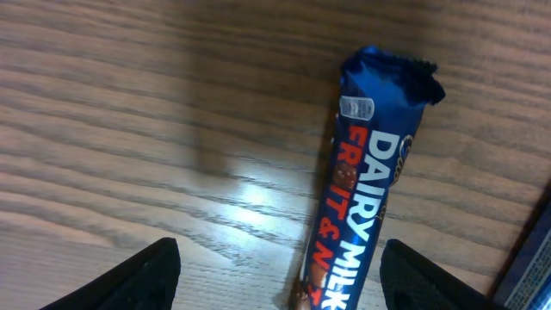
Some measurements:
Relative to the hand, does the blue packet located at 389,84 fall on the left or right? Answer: Right
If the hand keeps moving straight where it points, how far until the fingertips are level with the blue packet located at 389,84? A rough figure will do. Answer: 2 centimeters
